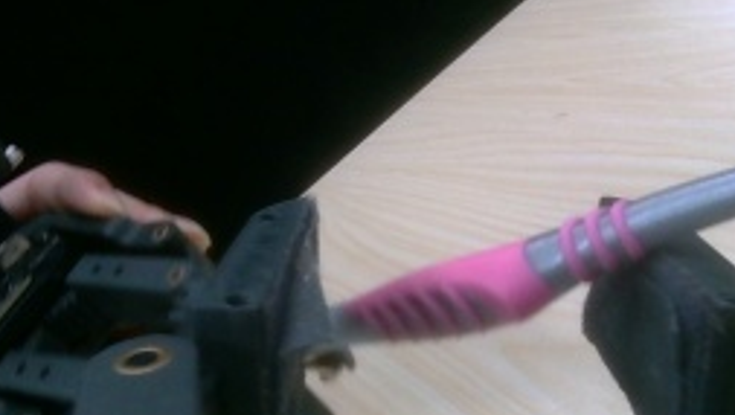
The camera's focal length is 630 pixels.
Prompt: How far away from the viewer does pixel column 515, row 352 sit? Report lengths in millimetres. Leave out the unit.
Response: 250

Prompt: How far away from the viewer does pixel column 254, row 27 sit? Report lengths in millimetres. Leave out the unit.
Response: 1104

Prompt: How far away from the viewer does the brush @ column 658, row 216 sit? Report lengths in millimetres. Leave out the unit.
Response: 78

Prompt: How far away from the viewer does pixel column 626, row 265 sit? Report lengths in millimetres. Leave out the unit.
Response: 82

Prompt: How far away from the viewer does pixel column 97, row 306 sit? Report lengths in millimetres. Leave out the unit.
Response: 180

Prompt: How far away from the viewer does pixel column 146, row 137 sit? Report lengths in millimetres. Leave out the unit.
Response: 1015

